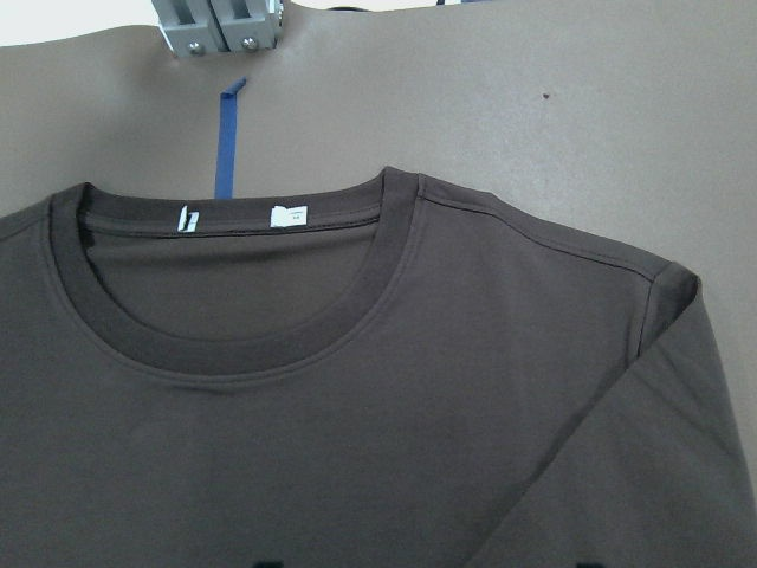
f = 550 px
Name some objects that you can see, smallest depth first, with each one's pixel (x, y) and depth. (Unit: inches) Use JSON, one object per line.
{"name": "dark gray t-shirt", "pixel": [394, 368], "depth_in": 11.2}
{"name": "gray metal bracket", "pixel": [188, 27], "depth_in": 13.2}
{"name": "blue tape strip", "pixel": [227, 130], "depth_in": 13.3}

